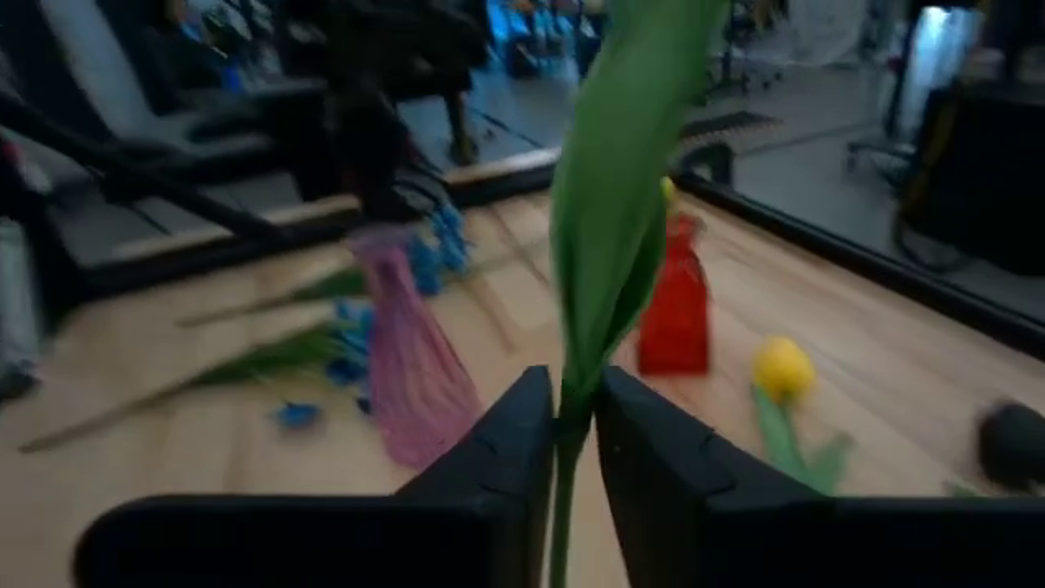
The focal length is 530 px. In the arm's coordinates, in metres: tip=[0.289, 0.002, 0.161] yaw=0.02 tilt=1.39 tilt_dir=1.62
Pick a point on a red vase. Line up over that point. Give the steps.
Red vase: pixel (673, 325)
Spot straight below the gripper: (579, 386)
Gap right in the image ~ 0.068 m
Gap up in the image ~ 0.215 m
Image right, in the arm's axes = (cos(yaw), sin(yaw)) = (cos(0.02), sin(0.02)) = (1.000, 0.020)
Image up, in the arm's axes = (-sin(yaw), cos(yaw)) = (-0.020, 1.000)
Move = gap right * image right + gap up * image up = 0.068 * (1.000, 0.020) + 0.215 * (-0.020, 1.000) = (0.064, 0.216) m
Target = tip + move = (0.289, 0.002) + (0.064, 0.216) = (0.353, 0.218) m
Distance to move = sqrt(0.064**2 + 0.216**2) = 0.225 m
Lined up before moving (within 0.02 m)? 0.225 >= 0.02, so no
